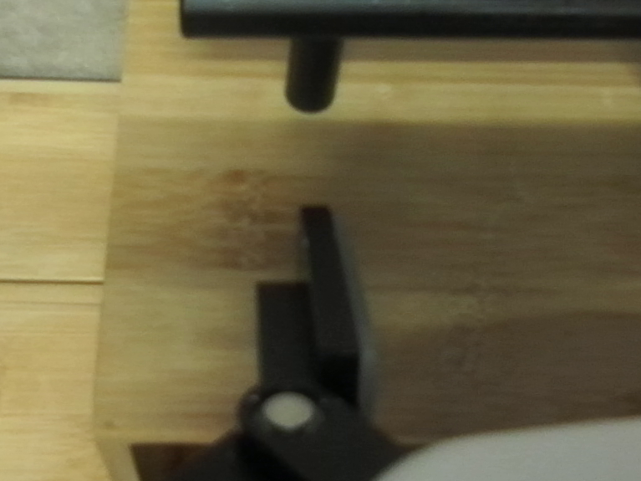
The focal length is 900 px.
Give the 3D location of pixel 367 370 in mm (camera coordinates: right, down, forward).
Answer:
(6, 16, 113)

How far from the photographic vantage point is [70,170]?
0.282 m

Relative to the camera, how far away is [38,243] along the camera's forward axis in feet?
0.877

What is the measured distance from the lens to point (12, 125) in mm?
288

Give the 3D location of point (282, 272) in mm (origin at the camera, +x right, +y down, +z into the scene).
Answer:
(-7, 5, 157)

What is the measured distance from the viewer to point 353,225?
163mm

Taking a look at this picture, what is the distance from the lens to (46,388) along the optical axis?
0.247 m

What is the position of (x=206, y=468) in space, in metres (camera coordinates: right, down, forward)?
(-0.013, 0.027, 0.105)

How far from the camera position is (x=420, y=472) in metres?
0.081

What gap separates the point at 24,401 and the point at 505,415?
0.486ft

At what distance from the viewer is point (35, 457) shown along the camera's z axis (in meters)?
0.238

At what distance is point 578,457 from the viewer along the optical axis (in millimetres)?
81

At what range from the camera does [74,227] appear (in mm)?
271
